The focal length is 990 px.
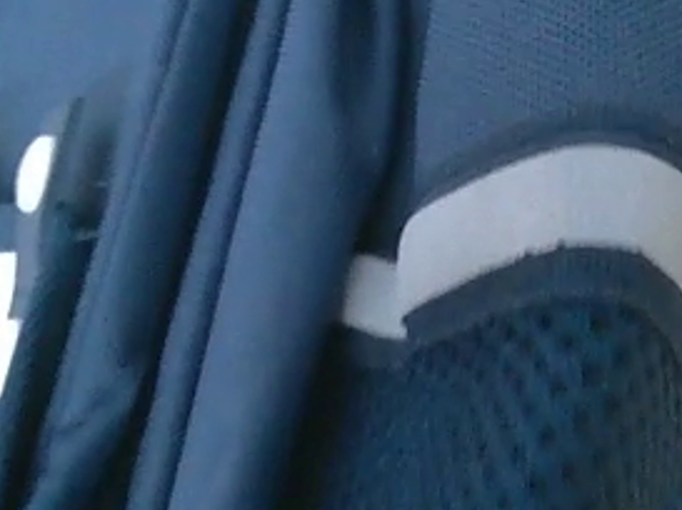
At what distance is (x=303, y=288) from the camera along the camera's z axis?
0.405 ft

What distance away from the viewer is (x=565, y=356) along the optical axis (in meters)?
0.10

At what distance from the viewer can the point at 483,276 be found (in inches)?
4.04

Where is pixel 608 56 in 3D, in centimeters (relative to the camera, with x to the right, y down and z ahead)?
(2.9, -2.1, 10.5)

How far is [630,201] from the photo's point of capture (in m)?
0.10

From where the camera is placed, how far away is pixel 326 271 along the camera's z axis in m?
0.12

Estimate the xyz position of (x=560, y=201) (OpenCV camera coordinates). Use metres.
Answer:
(0.023, -0.006, 0.100)

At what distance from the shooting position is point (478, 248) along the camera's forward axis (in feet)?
0.34

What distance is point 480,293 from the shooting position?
102 millimetres

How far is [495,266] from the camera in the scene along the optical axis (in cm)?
10.2

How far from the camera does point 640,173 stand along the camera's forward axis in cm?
10.0
